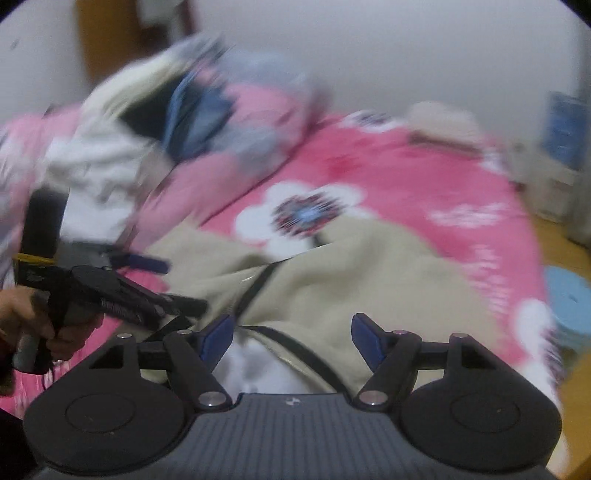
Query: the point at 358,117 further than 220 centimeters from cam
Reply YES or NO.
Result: NO.
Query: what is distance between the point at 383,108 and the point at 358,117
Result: roughly 68 centimeters
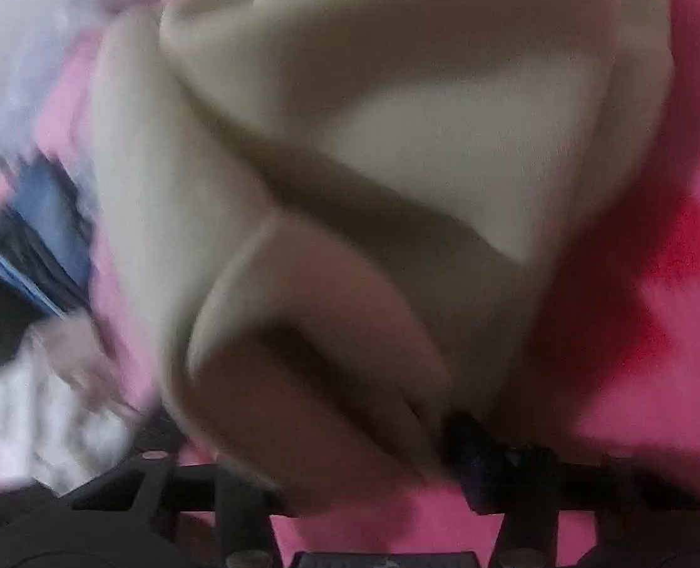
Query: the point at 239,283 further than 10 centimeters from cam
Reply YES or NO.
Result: NO.
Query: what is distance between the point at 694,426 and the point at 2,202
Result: roughly 70 centimeters
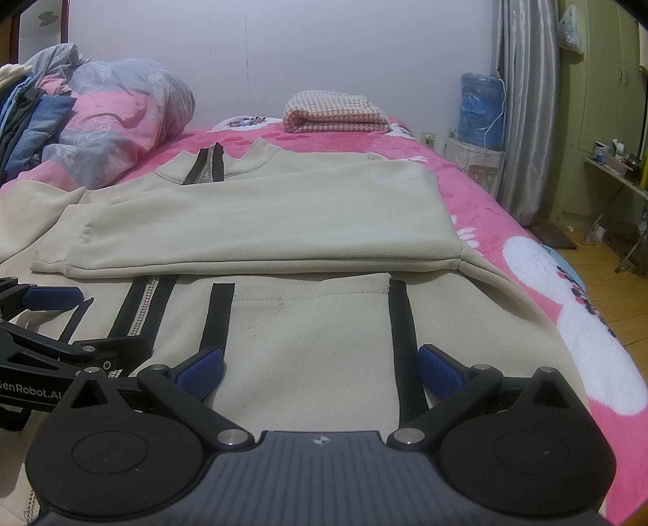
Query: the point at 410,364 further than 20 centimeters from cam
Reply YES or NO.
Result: NO.
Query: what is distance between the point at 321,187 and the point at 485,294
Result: roughly 19 centimeters
